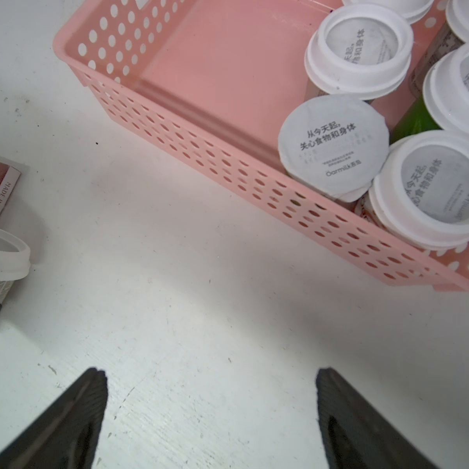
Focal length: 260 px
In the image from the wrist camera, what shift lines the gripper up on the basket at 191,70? 17 millimetres left and 108 millimetres up
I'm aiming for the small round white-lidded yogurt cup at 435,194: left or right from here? right
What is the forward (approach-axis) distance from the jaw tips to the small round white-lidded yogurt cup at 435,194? 97 millimetres
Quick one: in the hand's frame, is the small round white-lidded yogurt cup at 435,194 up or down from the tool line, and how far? 34 millimetres up
